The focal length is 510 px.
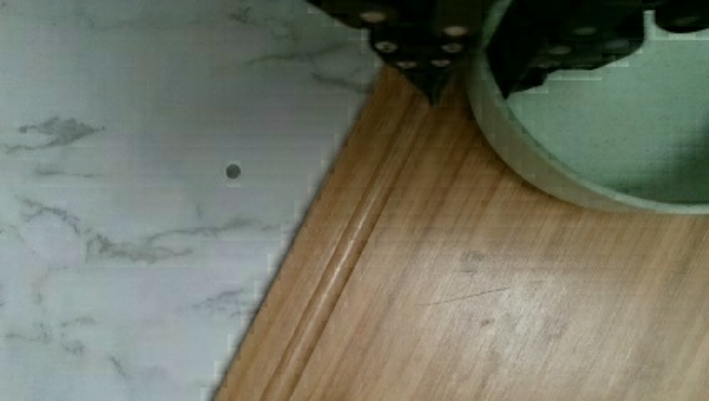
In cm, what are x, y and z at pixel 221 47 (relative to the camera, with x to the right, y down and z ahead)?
(-6.2, -6.5, 22.7)

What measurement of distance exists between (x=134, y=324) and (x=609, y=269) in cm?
19.2

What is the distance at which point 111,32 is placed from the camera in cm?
23.2

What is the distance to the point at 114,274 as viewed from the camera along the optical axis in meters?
0.223

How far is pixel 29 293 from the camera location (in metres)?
0.225

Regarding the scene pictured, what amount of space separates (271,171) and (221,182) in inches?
0.89

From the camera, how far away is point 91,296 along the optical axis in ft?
0.732

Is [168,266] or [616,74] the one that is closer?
[616,74]

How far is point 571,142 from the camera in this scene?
193 mm

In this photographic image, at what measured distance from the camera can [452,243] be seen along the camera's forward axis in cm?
19.6

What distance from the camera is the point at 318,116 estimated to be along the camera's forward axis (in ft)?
0.724

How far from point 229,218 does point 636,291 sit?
6.37 inches

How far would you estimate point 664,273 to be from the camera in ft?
0.619

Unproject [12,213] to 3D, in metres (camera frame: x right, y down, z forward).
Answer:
(-0.155, 0.008, 0.229)

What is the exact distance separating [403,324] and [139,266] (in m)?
0.116

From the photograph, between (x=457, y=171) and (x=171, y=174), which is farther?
(x=171, y=174)

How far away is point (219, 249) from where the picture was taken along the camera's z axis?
220 millimetres

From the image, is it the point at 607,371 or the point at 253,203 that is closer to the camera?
the point at 607,371

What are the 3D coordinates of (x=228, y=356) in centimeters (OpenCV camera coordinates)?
(-5.6, 6.7, 21.6)

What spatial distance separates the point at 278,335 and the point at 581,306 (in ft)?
0.373
